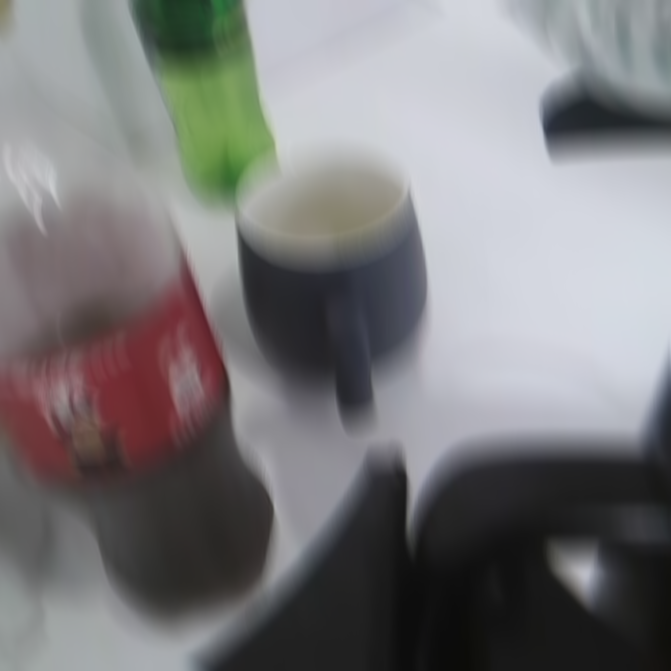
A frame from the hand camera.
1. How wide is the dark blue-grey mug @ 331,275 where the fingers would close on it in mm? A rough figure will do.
85 mm
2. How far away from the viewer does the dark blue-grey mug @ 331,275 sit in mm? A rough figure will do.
290 mm
